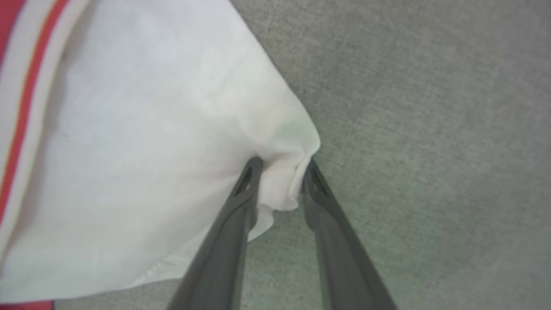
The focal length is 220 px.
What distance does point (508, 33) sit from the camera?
0.08 meters

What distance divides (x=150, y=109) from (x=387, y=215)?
0.353 feet

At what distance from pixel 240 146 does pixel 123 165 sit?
46 millimetres

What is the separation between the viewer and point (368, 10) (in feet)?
0.24

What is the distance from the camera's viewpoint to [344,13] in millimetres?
74

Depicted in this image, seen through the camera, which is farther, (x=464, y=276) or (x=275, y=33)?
(x=464, y=276)

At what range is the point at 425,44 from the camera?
7.9 cm

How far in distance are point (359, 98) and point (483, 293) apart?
0.14 metres

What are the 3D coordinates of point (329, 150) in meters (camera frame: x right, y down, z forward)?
(0.022, -0.002, 0.088)

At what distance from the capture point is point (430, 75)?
8.2 centimetres

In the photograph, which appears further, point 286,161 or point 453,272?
point 453,272

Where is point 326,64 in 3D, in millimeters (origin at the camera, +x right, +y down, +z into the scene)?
(18, -33, 79)

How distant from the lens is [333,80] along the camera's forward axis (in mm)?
80

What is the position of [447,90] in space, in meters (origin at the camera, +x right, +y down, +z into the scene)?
(0.069, -0.026, 0.084)

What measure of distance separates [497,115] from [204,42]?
0.12m

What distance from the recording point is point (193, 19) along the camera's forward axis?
0.235ft

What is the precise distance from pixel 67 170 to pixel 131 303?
2.82 inches

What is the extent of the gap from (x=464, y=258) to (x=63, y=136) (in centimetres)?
19.3

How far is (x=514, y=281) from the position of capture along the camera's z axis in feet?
0.39

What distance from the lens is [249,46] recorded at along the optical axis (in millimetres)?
75
